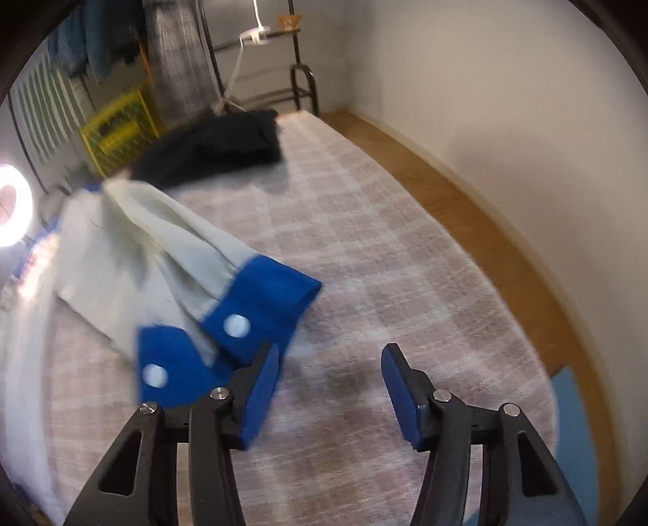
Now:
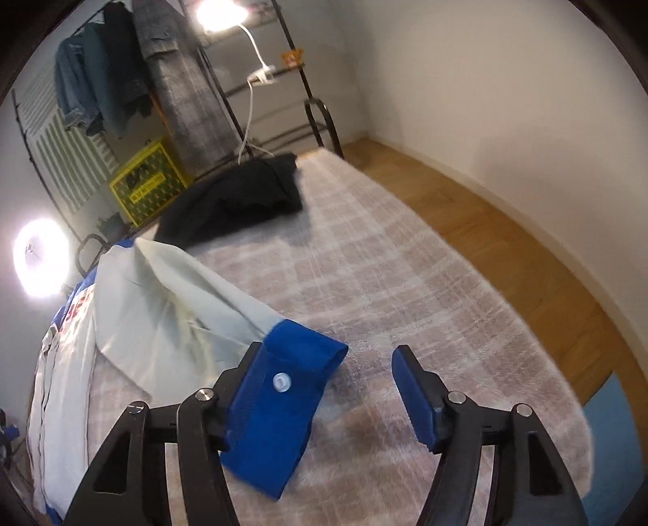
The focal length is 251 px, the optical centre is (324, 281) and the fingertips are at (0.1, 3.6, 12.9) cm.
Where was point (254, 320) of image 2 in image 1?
[226, 253]
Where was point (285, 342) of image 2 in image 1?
[258, 276]
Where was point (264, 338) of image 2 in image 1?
[235, 271]
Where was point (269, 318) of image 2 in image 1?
[242, 252]
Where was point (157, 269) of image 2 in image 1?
[128, 208]
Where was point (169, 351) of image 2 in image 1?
[132, 293]
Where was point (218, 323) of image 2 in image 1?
[190, 257]
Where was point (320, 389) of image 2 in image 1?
[292, 325]
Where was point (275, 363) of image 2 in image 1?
[244, 299]
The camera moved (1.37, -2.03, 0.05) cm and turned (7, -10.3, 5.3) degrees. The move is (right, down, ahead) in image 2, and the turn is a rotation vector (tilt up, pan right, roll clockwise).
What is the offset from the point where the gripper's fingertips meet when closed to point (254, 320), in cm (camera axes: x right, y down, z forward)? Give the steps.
Same point in image 1: (226, 253)
Lens distortion: too large to triangulate
Depth ≈ 16.7 cm
Right of the camera ≈ -4.9 cm
Down from the camera ≈ 2.7 cm
From the fingertips = (right, down, depth) - fingertips = (-4.9, 2.7, 16.7) - (0.1, 3.6, 12.9) = (-5.0, -0.9, 3.8) cm
Would the fingertips close on that exact spot? no
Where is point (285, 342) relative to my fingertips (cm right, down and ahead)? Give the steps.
Same point in image 1: (258, 276)
Lens distortion: too large to triangulate
Depth ≈ 15.2 cm
Right of the camera = (x - centre x) × depth / focal length = (285 - 324) × 15.2 / 251 = -2.4 cm
Down from the camera = (y - centre y) × depth / focal length = (342 - 281) × 15.2 / 251 = 3.7 cm
From the fingertips = (right, down, depth) - fingertips = (-2.4, 3.7, 15.2) - (0.1, 3.6, 12.9) = (-2.5, 0.1, 2.3) cm
Would the fingertips close on that exact spot? no
